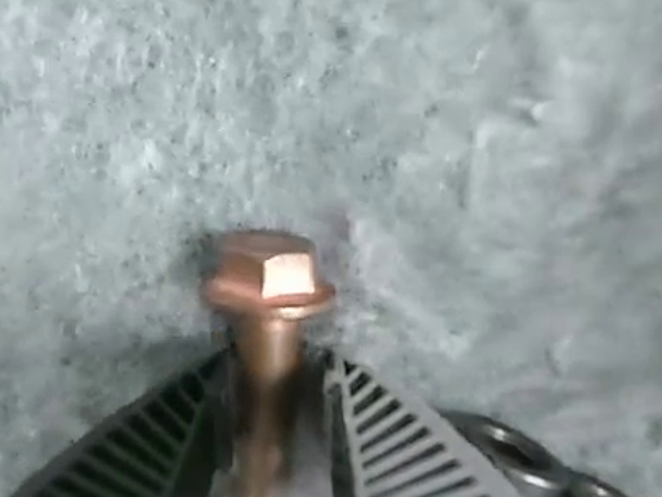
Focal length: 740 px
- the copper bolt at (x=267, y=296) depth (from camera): 10.6 centimeters
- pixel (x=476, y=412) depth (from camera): 12.1 centimeters
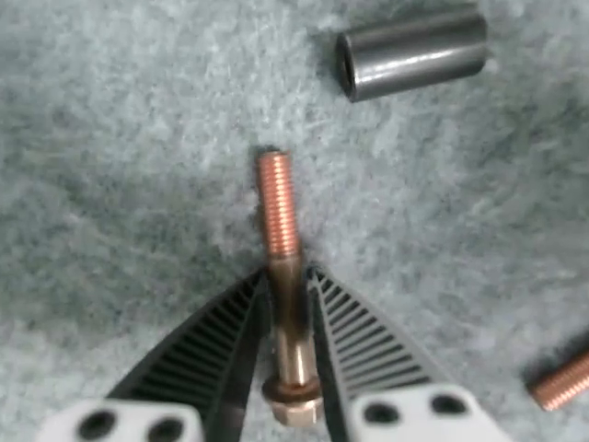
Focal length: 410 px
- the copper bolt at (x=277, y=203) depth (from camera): 11.2 centimeters
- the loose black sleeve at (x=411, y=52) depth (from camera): 10.1 centimeters
